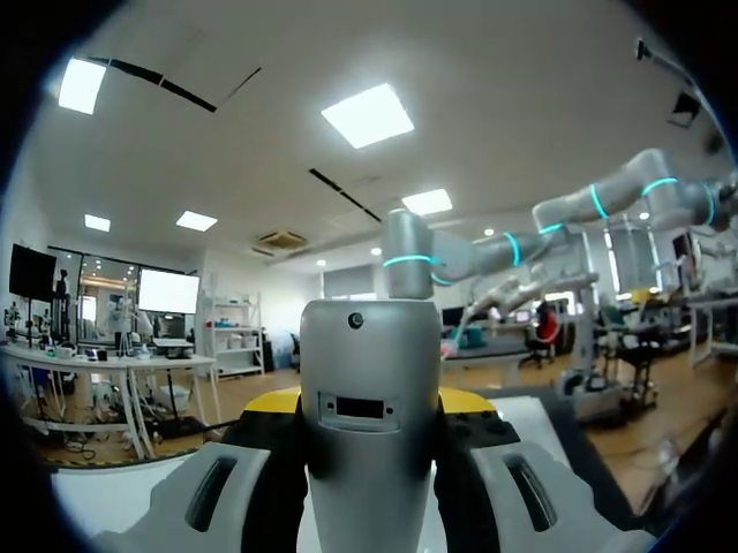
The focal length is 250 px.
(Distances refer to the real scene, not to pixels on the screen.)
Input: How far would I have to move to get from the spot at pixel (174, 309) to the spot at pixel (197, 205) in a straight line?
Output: ~172cm
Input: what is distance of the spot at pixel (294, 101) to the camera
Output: ~142cm
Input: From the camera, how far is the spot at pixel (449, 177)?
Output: ~270cm
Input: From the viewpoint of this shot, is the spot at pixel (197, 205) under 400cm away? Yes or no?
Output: yes
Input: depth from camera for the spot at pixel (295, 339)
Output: ~556cm
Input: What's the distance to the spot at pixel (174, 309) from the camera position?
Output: ~164cm
